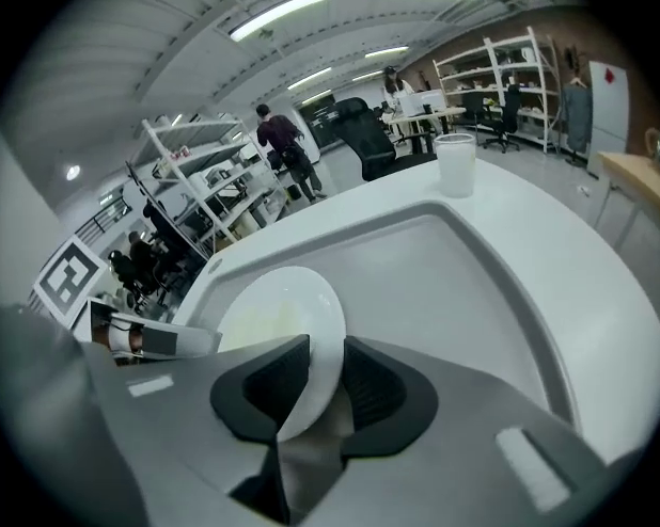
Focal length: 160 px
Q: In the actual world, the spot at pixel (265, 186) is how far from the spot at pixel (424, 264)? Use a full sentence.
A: In the real scene, the spot at pixel (265, 186) and the spot at pixel (424, 264) are separated by 89.6 in, point to point.
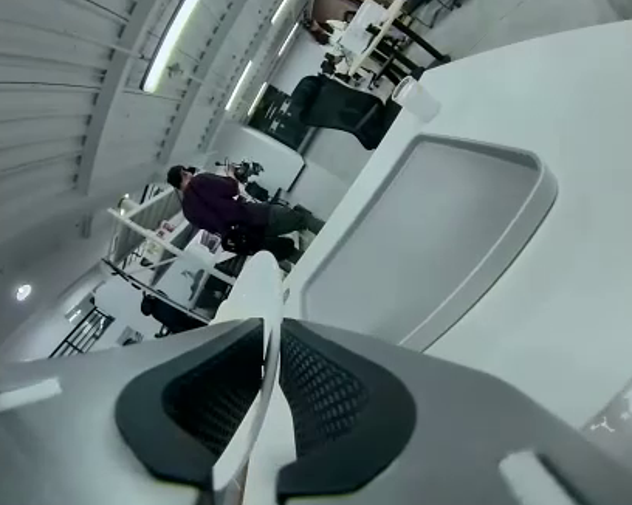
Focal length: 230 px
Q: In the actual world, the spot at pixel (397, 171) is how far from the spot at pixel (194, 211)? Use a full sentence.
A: In the real scene, the spot at pixel (397, 171) and the spot at pixel (194, 211) are separated by 46.0 in, point to point.
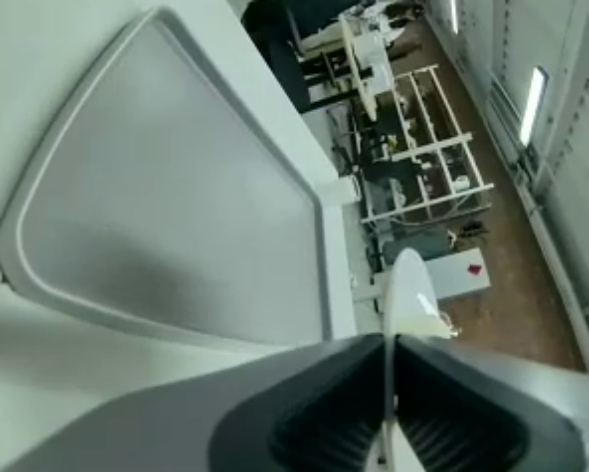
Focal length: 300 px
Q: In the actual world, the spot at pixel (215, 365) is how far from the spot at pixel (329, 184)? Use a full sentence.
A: In the real scene, the spot at pixel (215, 365) and the spot at pixel (329, 184) are separated by 12.2 in, point to point.
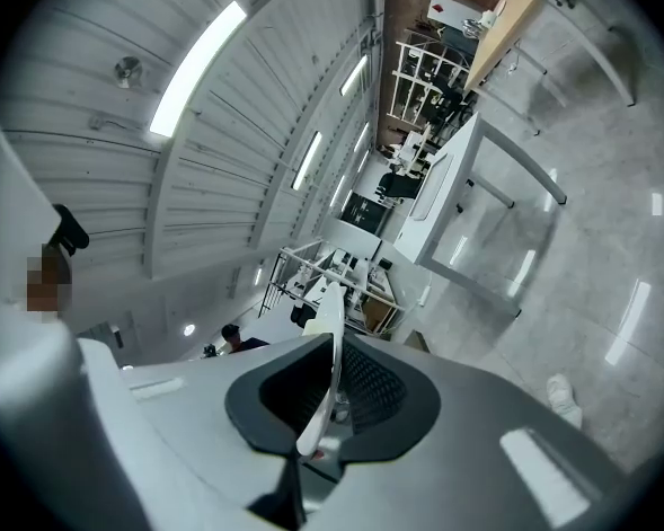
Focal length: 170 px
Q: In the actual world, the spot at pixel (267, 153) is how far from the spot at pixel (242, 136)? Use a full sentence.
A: In the real scene, the spot at pixel (267, 153) and the spot at pixel (242, 136) are separated by 18.7 in, point to point.
